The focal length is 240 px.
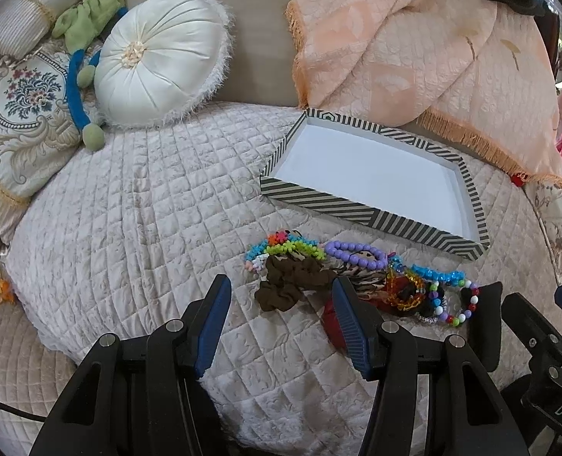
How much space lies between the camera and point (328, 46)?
365 millimetres

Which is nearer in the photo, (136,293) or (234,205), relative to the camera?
(136,293)

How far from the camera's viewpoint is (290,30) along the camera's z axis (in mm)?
391

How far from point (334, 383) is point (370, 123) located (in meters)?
0.416

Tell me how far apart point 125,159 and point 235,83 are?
0.336m

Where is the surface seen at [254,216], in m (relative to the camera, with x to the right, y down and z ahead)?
(-0.033, -0.014, 0.296)

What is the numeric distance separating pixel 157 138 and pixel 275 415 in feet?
1.640

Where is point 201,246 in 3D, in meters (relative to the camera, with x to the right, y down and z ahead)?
(-0.092, 0.021, 0.263)

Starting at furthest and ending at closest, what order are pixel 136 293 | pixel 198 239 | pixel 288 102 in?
pixel 288 102
pixel 198 239
pixel 136 293

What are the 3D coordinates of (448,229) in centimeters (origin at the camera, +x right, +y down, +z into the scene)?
(24.5, 0.2, 28.6)

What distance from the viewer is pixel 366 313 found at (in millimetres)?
86

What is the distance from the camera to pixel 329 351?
7.70 inches

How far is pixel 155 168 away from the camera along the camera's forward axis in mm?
355

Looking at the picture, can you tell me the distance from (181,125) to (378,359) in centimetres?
52.4

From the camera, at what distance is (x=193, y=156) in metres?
0.374

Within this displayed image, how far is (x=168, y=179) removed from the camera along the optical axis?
1.110ft

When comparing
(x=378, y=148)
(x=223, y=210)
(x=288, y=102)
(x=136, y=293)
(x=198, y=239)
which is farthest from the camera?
(x=288, y=102)

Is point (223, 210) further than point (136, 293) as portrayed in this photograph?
Yes

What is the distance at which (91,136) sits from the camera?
1.258ft

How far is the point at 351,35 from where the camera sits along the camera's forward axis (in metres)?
0.344

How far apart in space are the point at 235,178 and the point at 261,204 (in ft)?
0.217

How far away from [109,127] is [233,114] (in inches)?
12.87

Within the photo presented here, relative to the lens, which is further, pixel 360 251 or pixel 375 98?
pixel 375 98
